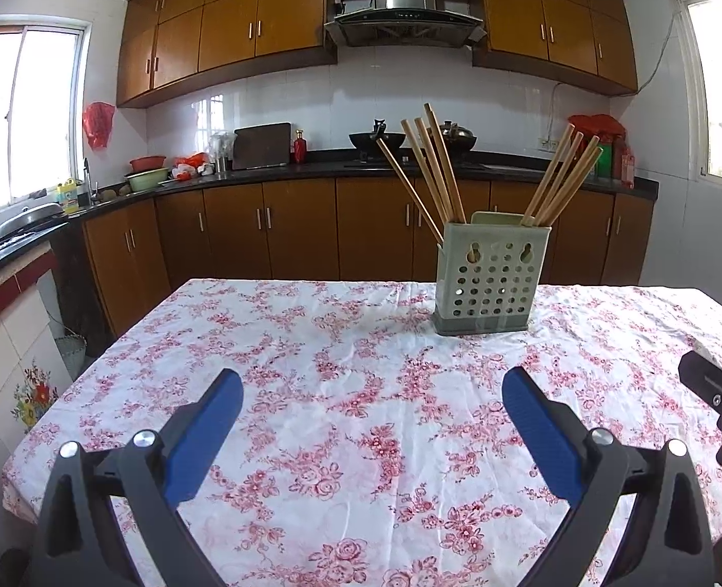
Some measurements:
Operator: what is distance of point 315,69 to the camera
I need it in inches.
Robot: 66.5 inches
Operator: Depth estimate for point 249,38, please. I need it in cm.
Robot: 130.4 centimetres
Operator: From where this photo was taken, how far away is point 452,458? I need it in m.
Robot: 0.220 metres
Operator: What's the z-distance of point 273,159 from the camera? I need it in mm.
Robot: 1891 millimetres
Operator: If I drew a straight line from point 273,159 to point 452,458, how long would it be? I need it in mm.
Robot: 2057 millimetres
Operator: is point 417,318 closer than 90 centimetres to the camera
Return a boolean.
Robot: true
